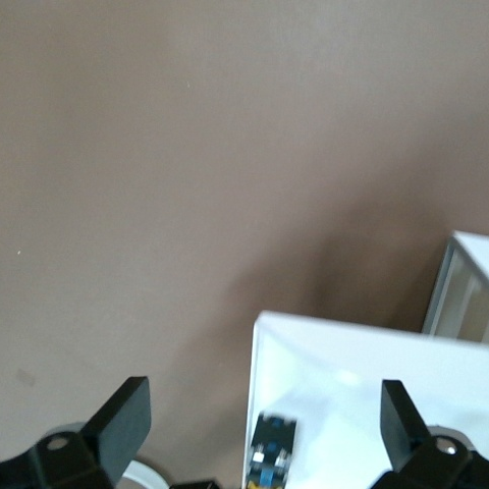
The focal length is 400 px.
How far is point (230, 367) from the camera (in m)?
0.55
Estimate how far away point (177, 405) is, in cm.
58.2
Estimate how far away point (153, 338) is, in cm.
54.1
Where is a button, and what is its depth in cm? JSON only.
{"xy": [272, 458], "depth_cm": 27.8}
